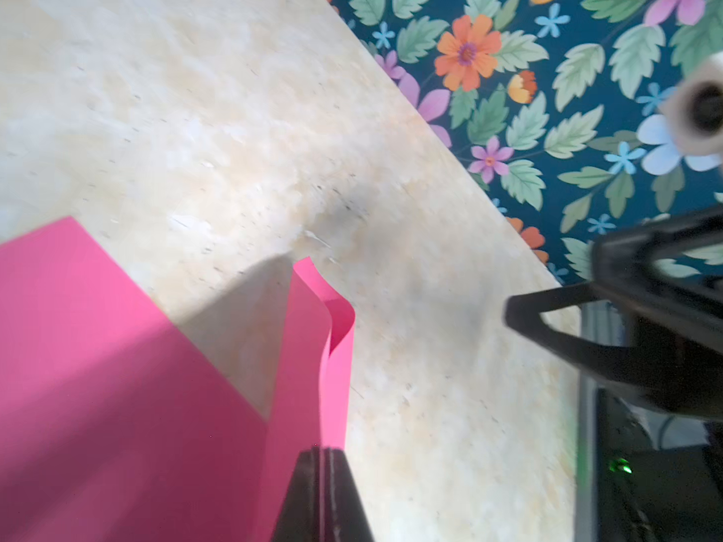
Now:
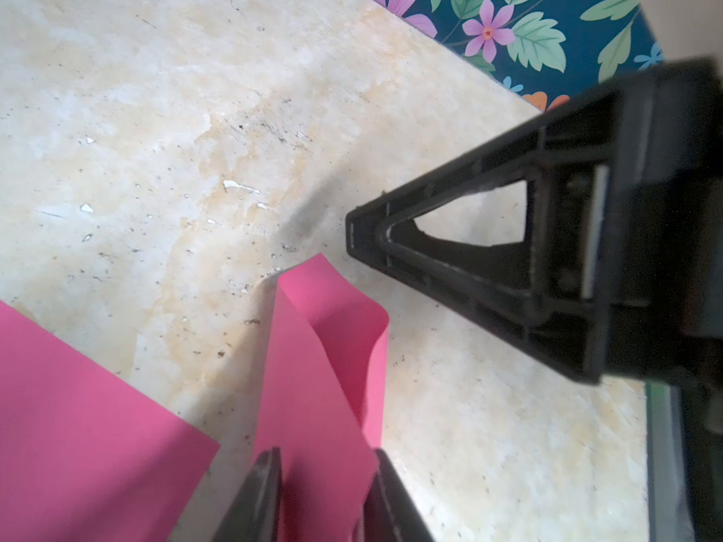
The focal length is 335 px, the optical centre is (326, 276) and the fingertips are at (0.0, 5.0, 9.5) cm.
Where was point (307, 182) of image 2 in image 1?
[364, 249]
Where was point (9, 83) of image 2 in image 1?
[151, 94]
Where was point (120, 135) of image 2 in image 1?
[233, 168]
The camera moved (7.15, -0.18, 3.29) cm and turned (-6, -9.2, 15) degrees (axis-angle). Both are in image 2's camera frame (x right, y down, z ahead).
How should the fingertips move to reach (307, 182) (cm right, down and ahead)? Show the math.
In image 1: (364, 249)
Lens distortion: small
Without the rotation = (364, 249) rotated by (6, 9.2, -15) degrees = (407, 196)
Shift in x = 407 - 307 = 100 px
Pixels from centre = 407 - 326 = 81 px
Depth = (focal length · move right - pixels from centre · move ahead) / shift = (335 · 7.15 - 81 · 3.29) / 100 = (2395.25 - 266.49) / 100 = 2128.76 / 100 = 21.3 cm
Right of the camera ≈ -1.2 cm
Down from the camera ≈ -5.6 cm
From the fingertips = (right, down, depth) - fingertips = (-1.2, -5.6, 21.3) - (0.0, 5.0, 9.5) = (-1.2, -10.6, 11.8) cm
If I closed now, would that point be between the fingertips? no
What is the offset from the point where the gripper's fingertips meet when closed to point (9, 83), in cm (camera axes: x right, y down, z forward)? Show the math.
In image 1: (151, 94)
Lens distortion: small
Without the rotation = (151, 94) rotated by (6, 9.2, -15) degrees = (163, 108)
Shift in x = 163 - 9 = 154 px
Pixels from centre = 163 - 326 = -163 px
Depth = (focal length · move right - pixels from centre · move ahead) / shift = (335 · 7.15 - (-163) · 3.29) / 154 = (2395.25 - (-536.27)) / 154 = 2931.52 / 154 = 19.0 cm
Right of the camera ≈ -18.0 cm
Down from the camera ≈ -10.3 cm
From the fingertips = (right, down, depth) - fingertips = (-18.0, -10.3, 19.0) - (0.0, 5.0, 9.5) = (-18.0, -15.3, 9.5) cm
If I closed now, would that point be between the fingertips? no
